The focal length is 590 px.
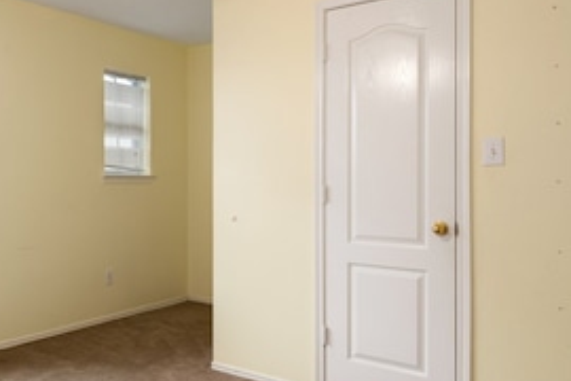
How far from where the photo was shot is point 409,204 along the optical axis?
3038mm

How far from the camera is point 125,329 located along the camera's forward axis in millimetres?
4307

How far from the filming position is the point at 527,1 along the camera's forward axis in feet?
9.21

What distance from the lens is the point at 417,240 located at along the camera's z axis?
3034 millimetres

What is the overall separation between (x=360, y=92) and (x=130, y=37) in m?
2.42

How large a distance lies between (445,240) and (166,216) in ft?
9.28

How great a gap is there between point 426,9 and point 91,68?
2.51 m

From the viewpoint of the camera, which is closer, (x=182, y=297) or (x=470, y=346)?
(x=470, y=346)

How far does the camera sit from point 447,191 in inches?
117

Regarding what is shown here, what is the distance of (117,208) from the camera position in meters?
4.62

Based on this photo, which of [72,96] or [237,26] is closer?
[237,26]

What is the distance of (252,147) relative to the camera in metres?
3.44

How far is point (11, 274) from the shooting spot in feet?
12.1

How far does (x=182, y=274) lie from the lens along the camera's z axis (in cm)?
539

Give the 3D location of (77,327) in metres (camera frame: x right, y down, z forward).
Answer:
(-1.59, 1.04, 4.21)

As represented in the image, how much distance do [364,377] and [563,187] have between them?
4.12ft

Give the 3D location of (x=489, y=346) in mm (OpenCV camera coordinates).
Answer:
(837, 682, 2890)

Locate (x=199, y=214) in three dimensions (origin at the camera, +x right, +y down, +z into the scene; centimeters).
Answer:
(-83, 23, 543)

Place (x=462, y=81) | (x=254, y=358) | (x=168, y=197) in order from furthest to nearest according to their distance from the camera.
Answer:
(x=168, y=197), (x=254, y=358), (x=462, y=81)

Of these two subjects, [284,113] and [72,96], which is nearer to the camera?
[284,113]

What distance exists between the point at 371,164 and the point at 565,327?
1039 mm

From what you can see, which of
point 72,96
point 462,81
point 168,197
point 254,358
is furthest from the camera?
point 168,197

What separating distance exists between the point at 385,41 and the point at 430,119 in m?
0.44
